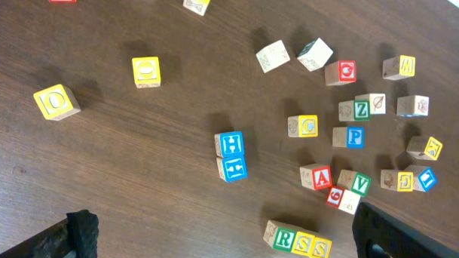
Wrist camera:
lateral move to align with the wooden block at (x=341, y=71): right 0.179 m
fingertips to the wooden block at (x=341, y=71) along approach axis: 0.291 m
